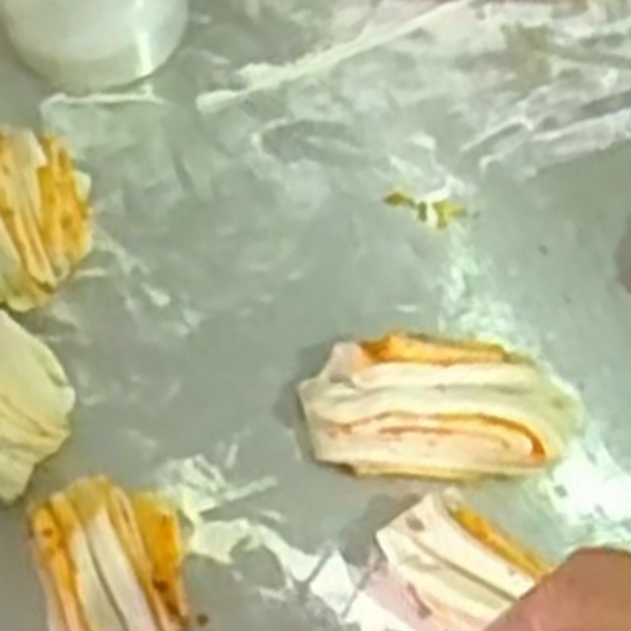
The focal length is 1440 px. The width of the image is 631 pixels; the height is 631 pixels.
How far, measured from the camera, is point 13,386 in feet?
1.694

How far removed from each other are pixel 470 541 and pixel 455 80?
0.713ft

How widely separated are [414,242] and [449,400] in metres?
0.095

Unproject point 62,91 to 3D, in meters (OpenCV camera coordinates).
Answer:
(-0.110, -0.097, 0.622)

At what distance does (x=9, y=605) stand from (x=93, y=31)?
242 millimetres

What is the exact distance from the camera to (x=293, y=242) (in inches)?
23.66

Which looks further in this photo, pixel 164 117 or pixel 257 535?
pixel 164 117

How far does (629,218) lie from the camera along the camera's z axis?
61.2 centimetres

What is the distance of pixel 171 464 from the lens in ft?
1.830

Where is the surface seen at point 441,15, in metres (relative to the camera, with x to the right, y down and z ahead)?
(0.056, -0.133, 0.642)

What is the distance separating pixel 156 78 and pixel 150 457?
0.174 meters

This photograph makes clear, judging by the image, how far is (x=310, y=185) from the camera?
2.008 feet

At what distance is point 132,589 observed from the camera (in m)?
0.485

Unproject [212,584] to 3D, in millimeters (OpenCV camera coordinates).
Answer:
(-39, 102, 541)

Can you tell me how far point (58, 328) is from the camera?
57.8 cm

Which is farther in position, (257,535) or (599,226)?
(599,226)

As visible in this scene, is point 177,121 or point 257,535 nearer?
point 257,535

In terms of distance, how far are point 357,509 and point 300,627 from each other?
52mm

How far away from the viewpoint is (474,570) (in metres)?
0.507

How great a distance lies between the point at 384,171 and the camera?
24.22 inches

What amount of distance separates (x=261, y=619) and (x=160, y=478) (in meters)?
0.067
